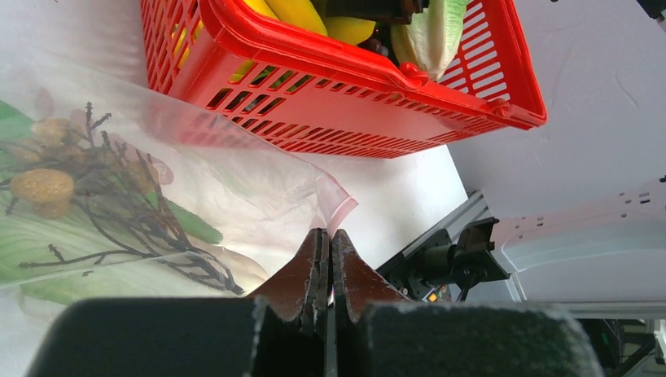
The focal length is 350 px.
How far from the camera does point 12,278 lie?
0.255 m

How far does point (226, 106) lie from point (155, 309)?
26.6 centimetres

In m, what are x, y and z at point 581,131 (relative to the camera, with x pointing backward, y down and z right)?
(-0.662, -0.108, 0.475)

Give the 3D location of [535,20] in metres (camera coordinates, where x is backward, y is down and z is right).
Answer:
(-0.658, -0.315, 0.381)

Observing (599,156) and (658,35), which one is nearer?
(658,35)

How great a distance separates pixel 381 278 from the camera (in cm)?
9.0

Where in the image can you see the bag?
(189, 165)

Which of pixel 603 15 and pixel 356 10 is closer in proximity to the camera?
pixel 356 10

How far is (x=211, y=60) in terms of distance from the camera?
0.214 meters

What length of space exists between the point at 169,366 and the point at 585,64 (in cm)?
79.9

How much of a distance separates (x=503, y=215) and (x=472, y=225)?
304mm

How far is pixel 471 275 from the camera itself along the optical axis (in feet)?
1.696

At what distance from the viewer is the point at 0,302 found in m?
0.253

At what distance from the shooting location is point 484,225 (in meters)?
0.532

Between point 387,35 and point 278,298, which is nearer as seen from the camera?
point 278,298

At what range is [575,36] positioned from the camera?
0.628 metres

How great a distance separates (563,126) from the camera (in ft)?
2.227

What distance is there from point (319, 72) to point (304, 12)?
166mm
